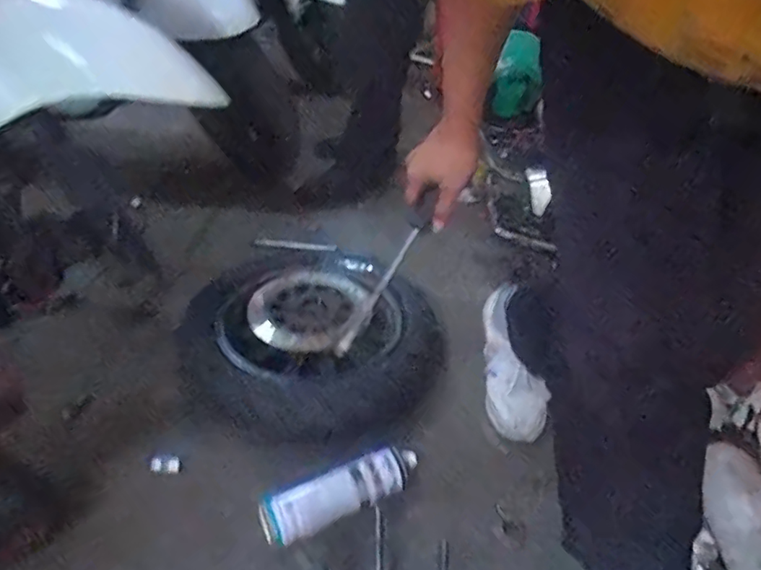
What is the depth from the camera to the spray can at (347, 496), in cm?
75.0
